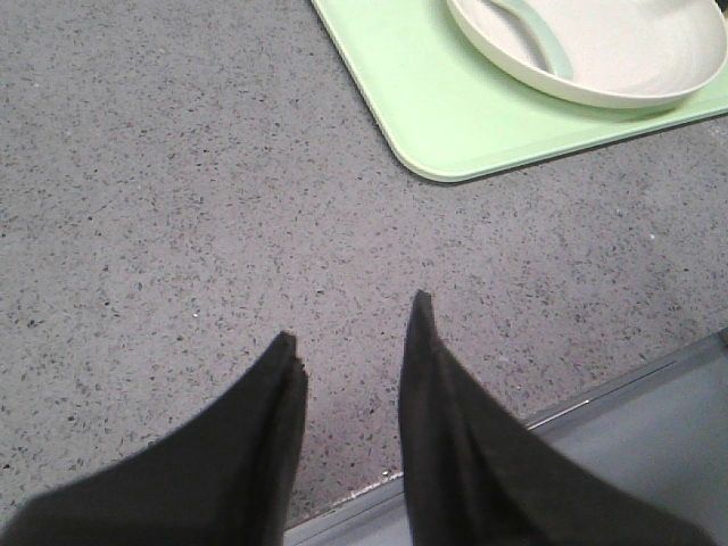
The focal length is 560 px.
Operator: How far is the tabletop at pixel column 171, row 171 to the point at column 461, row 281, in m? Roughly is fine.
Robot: 0.18
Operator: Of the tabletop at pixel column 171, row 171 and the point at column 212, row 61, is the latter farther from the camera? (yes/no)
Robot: yes
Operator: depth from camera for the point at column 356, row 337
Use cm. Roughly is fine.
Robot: 28
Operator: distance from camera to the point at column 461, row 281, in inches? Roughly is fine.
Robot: 12
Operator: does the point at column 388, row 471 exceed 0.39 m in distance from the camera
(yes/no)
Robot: no
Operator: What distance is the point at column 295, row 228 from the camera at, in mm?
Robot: 313
